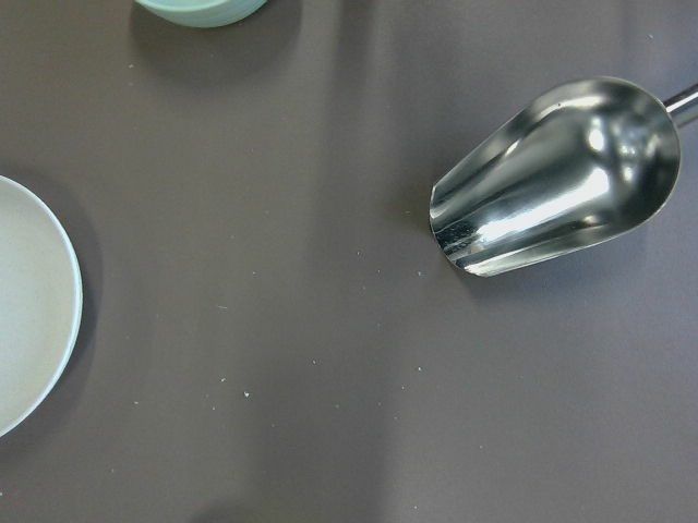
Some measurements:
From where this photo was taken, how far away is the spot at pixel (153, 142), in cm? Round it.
37
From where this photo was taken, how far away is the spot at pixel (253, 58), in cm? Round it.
37
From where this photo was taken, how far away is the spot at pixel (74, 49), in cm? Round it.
39
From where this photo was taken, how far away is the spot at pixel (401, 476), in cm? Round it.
32
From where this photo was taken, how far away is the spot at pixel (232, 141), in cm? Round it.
36
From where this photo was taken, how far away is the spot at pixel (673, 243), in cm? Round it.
32
